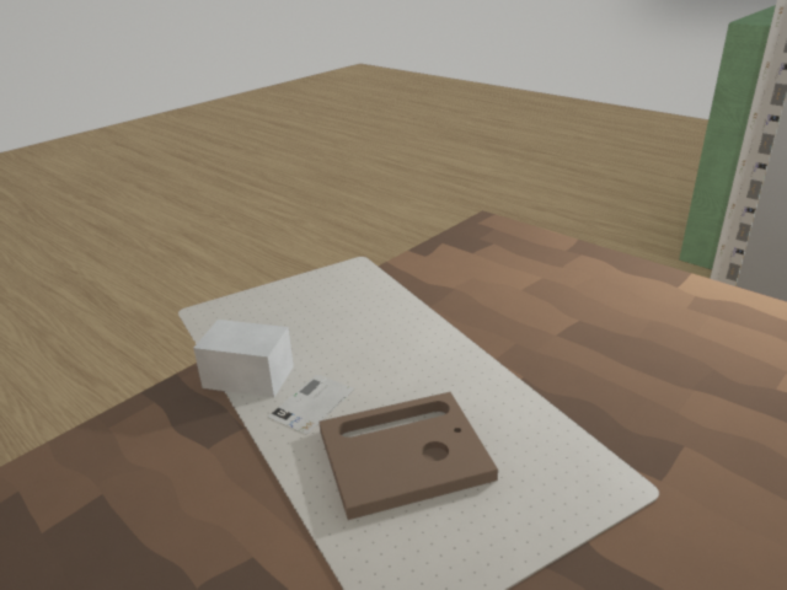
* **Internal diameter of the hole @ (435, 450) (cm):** 2.6cm
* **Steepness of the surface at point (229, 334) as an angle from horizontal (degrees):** 0 degrees
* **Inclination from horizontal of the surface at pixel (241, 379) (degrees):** 90 degrees
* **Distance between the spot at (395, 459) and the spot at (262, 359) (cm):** 18.6cm
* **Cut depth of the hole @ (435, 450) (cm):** 0.8cm
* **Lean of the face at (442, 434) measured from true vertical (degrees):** 90 degrees
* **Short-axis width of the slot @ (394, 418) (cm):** 2.4cm
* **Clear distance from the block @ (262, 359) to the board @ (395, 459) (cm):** 8.0cm
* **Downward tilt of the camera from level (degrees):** 31 degrees
